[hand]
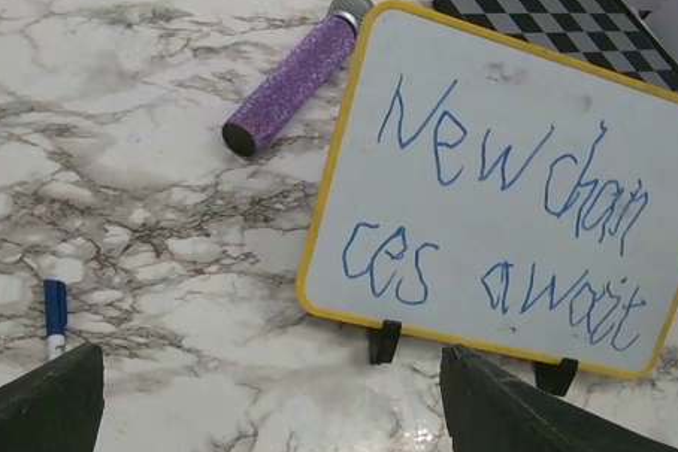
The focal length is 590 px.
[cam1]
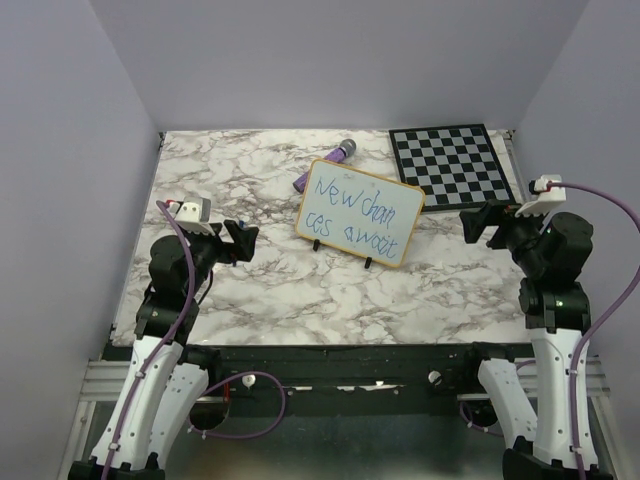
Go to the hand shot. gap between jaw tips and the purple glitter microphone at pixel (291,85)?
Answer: about 15.8 inches
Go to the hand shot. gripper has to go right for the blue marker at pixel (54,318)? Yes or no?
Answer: no
